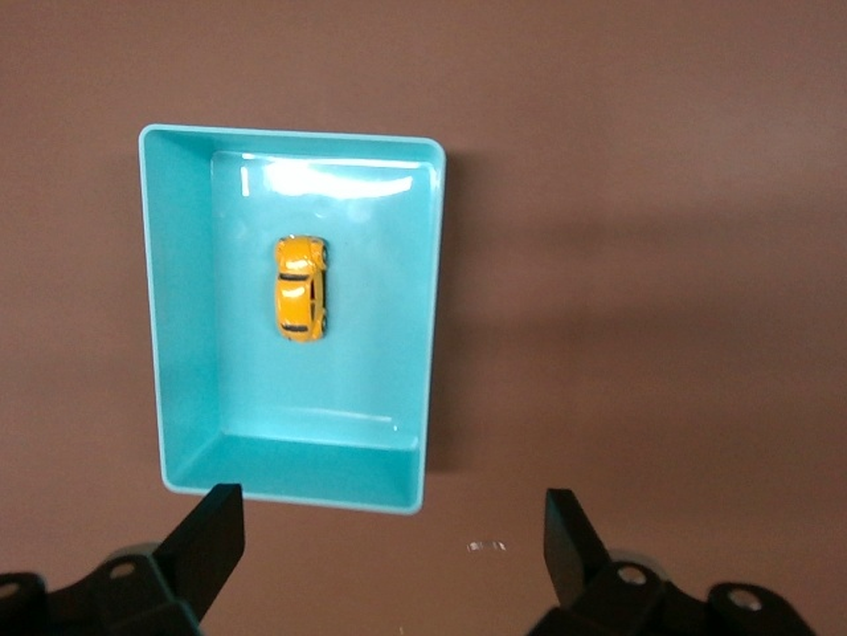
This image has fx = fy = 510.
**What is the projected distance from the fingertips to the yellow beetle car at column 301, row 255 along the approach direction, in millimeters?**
331

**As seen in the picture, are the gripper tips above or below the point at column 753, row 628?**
above

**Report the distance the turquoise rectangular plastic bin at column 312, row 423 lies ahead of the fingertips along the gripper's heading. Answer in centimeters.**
38.7

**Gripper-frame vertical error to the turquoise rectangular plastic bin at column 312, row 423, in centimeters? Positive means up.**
-8.0

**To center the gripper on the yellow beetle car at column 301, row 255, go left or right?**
left

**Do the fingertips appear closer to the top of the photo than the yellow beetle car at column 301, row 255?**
no

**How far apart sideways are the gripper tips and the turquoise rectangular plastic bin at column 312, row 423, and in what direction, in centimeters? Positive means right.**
-11.5

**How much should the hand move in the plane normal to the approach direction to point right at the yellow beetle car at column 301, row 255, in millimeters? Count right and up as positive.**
[-110, 98]

